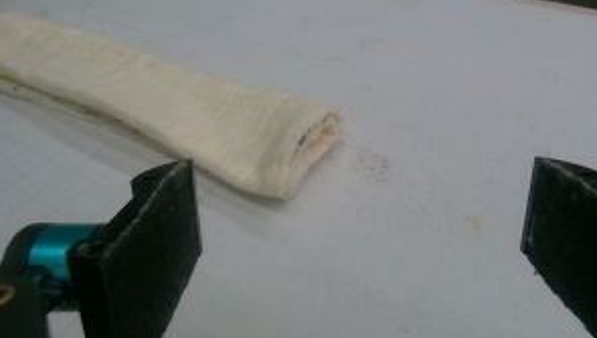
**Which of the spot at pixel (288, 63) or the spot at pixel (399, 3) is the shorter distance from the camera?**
The spot at pixel (288, 63)

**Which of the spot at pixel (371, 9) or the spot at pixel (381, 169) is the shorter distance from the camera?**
The spot at pixel (381, 169)

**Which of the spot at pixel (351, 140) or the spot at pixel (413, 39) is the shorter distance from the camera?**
The spot at pixel (351, 140)

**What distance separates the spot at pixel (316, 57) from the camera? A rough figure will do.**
13 in

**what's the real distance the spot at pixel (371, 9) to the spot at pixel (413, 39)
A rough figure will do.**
3 in

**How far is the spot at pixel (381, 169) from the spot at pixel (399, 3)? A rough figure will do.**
10 in

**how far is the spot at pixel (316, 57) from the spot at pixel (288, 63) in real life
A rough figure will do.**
1 in

